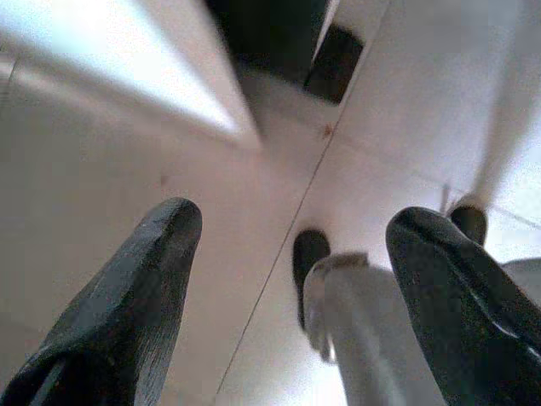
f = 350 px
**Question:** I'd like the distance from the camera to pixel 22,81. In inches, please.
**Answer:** 25.3 inches

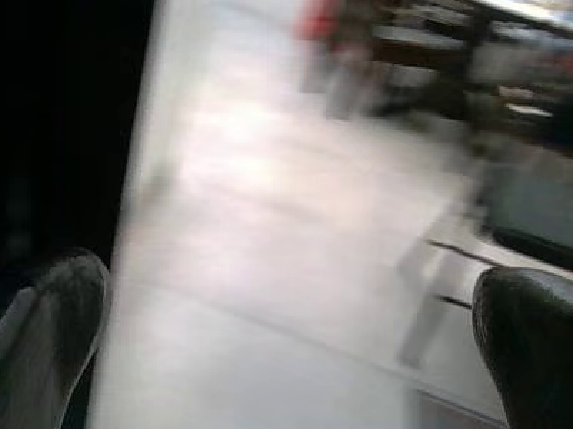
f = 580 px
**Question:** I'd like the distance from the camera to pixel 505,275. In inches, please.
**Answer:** 3.9 inches

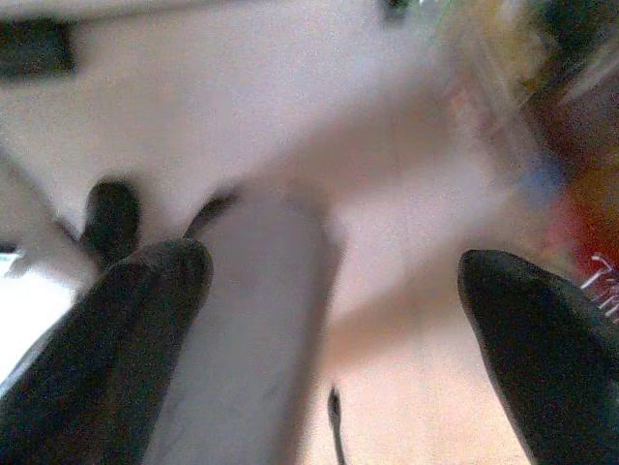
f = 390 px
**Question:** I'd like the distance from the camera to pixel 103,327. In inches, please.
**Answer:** 2.5 inches

